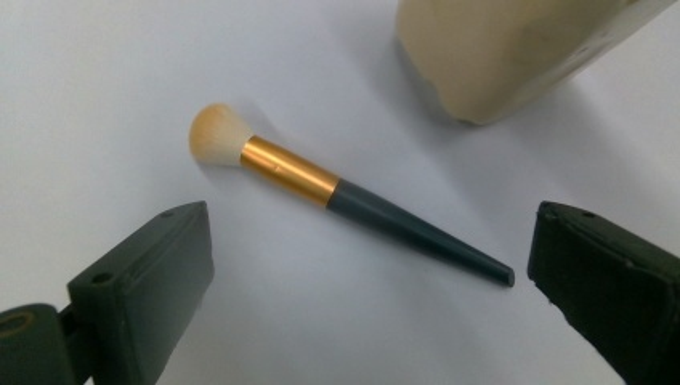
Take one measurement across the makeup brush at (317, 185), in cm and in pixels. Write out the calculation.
True span ≈ 16.9 cm
Edge pixels: (192, 123), (512, 283)
Apparent span = sqrt((512 - 192)^2 + (283 - 123)^2) = 358 px
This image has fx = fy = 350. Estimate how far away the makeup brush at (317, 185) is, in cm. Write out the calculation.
Depth = focal length * true span / apparent span = 350 * 16.9 / 358 = 16.5 cm
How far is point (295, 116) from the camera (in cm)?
18.5
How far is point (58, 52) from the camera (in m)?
0.190
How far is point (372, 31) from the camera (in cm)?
19.6
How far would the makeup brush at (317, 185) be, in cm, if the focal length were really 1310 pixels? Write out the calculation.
Depth = focal length * true span / apparent span = 1310 * 16.9 / 358 = 61.8 cm
